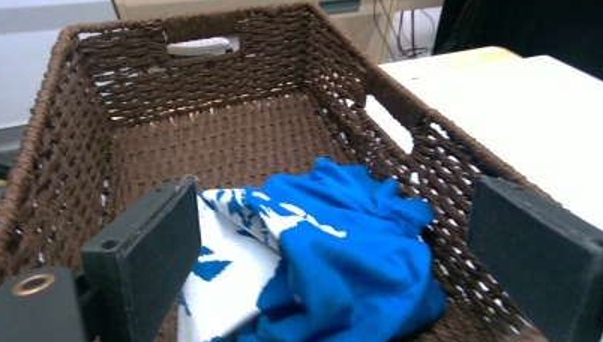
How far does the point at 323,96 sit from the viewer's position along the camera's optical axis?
0.390 meters

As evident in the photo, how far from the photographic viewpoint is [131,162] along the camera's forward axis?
0.338 metres

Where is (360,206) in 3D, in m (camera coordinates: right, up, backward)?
(0.044, -0.026, -0.243)

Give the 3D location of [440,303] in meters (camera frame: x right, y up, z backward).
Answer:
(0.095, -0.091, -0.221)

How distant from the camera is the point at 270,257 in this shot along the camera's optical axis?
8.05 inches

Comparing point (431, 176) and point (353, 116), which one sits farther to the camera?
point (353, 116)

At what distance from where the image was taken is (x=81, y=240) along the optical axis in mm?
226

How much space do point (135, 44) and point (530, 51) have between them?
134.5cm

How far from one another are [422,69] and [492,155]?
1.334 feet

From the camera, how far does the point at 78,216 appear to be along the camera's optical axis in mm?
229

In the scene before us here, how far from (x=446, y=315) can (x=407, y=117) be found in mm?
149

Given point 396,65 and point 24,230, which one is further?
point 396,65

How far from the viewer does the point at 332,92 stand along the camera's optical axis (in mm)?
364

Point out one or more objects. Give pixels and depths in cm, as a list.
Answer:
- basket (57, 144): 21.9 cm

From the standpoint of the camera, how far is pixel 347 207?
24.5 centimetres

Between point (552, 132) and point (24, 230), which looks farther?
point (552, 132)

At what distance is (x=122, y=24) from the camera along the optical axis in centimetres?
31.7

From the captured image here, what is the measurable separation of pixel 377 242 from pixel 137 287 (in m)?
0.165
